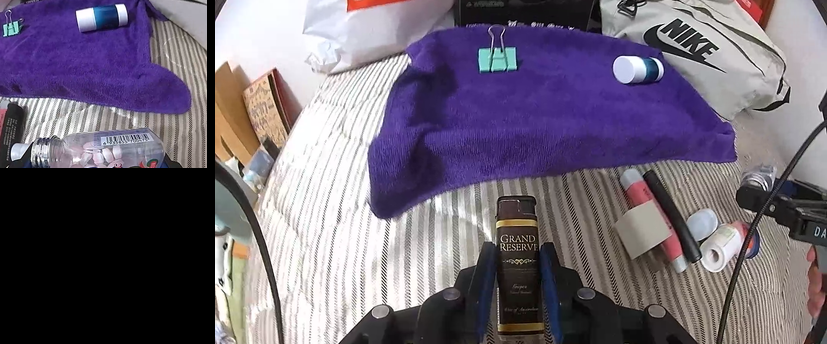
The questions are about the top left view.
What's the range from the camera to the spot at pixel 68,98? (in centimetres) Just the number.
17.0
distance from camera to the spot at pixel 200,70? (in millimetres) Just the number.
188
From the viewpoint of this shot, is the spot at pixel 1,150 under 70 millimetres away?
no
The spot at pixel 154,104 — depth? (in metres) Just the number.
0.150
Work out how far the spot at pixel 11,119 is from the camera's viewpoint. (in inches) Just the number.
6.1
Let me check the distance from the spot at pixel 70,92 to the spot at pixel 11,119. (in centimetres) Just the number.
7.6
